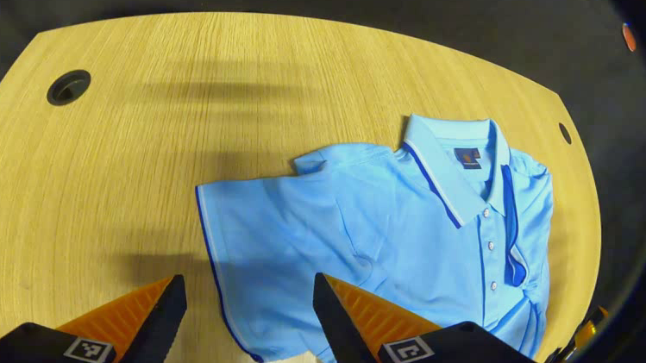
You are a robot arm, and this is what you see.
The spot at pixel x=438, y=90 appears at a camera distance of 31 cm.
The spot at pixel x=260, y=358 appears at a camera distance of 15 cm.
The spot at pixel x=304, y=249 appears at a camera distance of 19 cm.
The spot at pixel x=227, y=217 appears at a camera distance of 18 cm.
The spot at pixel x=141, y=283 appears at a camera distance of 15 cm.
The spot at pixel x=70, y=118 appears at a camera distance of 17 cm.
